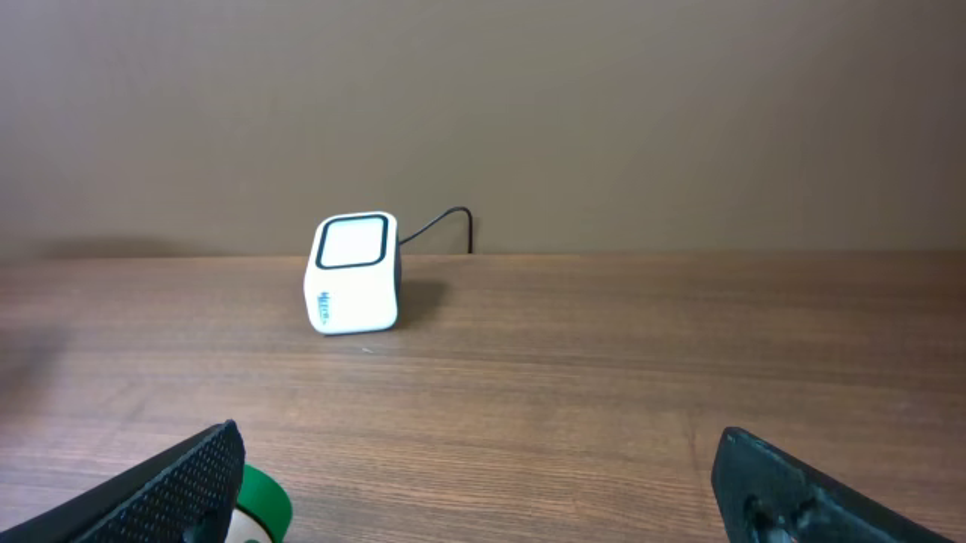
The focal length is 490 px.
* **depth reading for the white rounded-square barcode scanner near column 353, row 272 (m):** 0.482
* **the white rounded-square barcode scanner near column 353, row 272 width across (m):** 0.093
